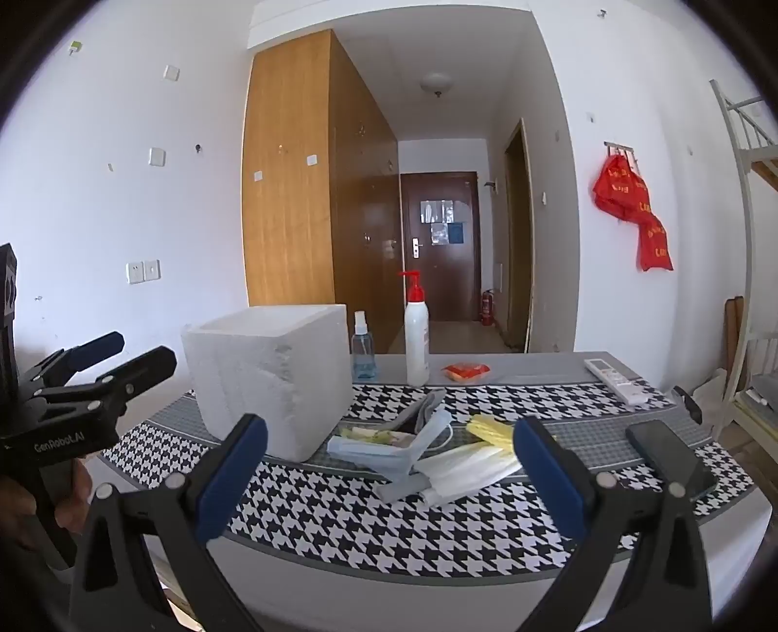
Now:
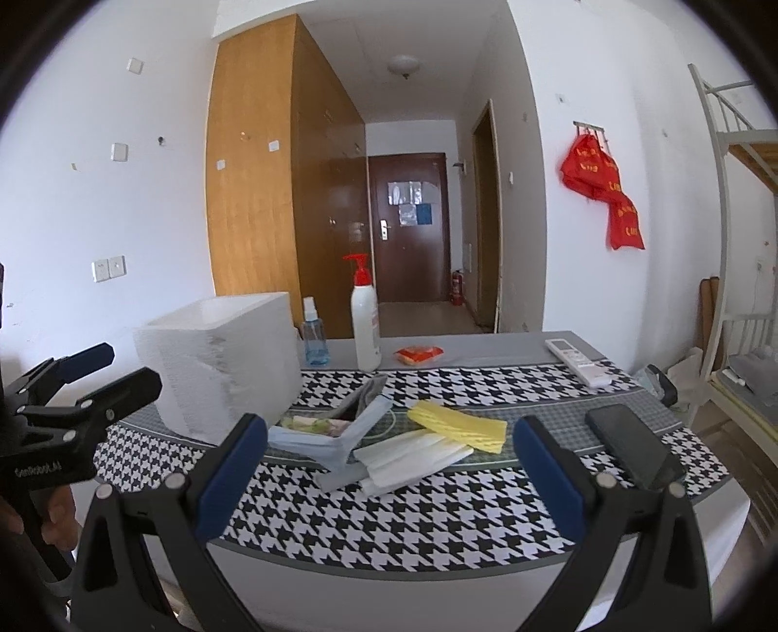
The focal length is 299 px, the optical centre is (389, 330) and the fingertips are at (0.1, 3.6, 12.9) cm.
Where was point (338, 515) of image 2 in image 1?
[400, 524]
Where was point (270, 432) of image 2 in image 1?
[332, 442]
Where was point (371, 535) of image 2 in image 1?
[435, 543]
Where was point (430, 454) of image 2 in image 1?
[488, 465]
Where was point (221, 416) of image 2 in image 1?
[280, 425]
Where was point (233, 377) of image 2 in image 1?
[296, 387]
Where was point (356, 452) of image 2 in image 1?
[417, 463]
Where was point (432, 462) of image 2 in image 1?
[490, 473]
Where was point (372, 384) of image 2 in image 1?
[432, 398]
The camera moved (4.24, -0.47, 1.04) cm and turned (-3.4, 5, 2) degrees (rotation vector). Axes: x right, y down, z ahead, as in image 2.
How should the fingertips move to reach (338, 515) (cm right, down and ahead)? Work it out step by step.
Same point in image 1: (400, 524)
Lens distortion: too large to triangulate
Estimated depth ≈ 23.4 cm
Right of the camera ≈ -4.7 cm
Down from the camera ≈ 16.9 cm
From the fingertips = (right, down, depth) - fingertips = (-4.7, 16.9, 23.4) - (0.1, 3.6, 12.9) = (-4.8, 13.3, 10.5) cm
Is that point where the fingertips would close? no
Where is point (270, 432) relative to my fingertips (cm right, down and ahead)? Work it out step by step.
Same point in image 1: (332, 442)
Lens distortion: too large to triangulate
Estimated depth ≈ 28.1 cm
Right of the camera ≈ -12.4 cm
Down from the camera ≈ 10.6 cm
From the fingertips = (right, down, depth) - fingertips = (-12.4, 10.6, 28.1) - (0.1, 3.6, 12.9) = (-12.5, 7.0, 15.2) cm
Is that point where the fingertips would close? no
